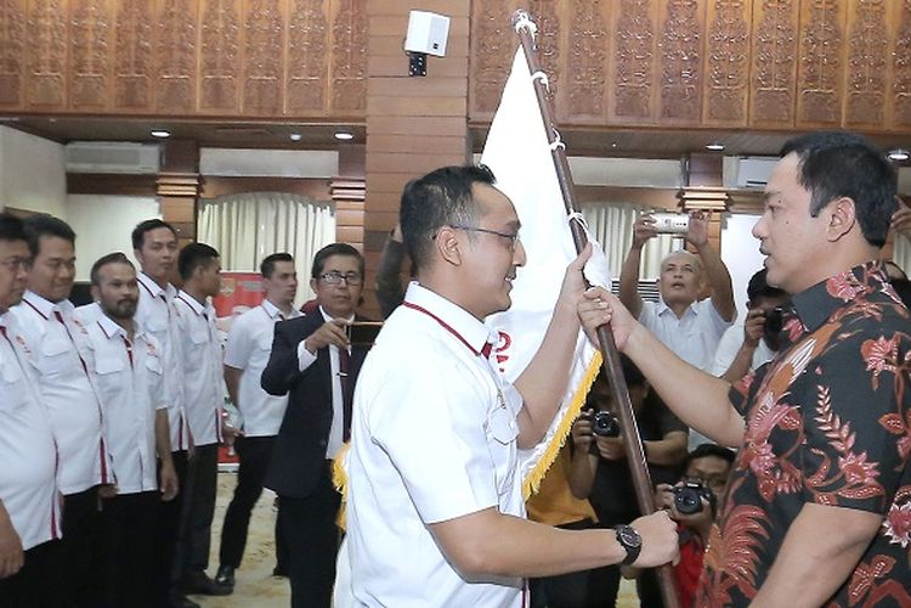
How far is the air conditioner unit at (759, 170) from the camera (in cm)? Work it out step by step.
Edges: (738, 162), (776, 162)
Actual span ≈ 29.4 cm
Apparent span = 776 − 738 = 38 px
Focal length ≈ 980 px
Depth = focal length × actual span ÷ apparent span = 980 × 29.4 ÷ 38 = 758.2 cm
